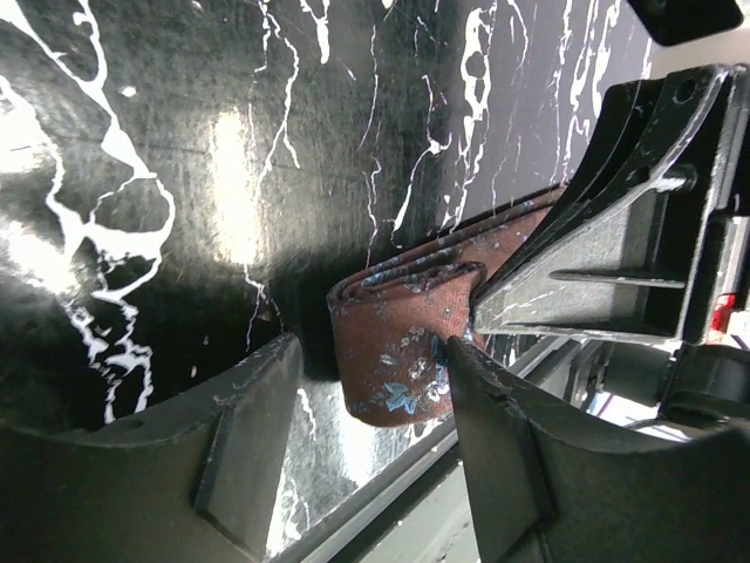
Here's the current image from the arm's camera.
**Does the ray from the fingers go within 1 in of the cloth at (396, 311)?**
Yes.

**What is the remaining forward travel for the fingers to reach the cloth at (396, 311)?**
0.7 cm.

